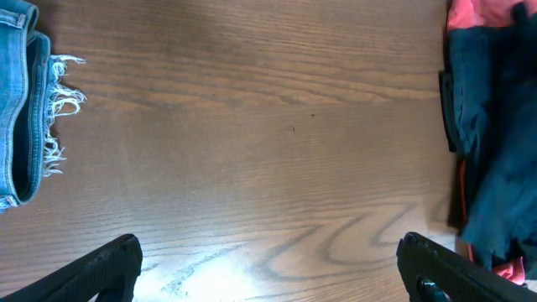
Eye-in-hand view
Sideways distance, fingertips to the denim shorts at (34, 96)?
left by 0.225 metres
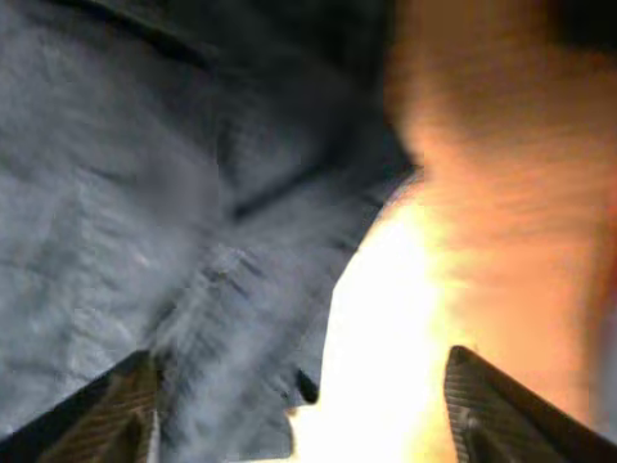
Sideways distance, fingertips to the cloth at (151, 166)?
left by 0.053 metres
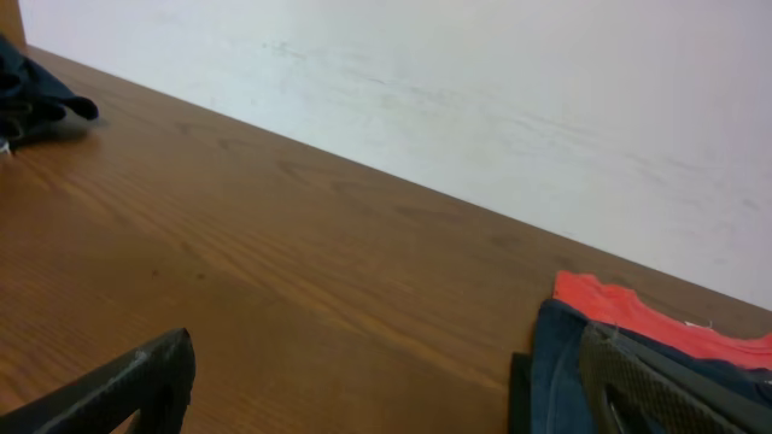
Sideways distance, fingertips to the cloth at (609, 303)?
right by 0.243 metres
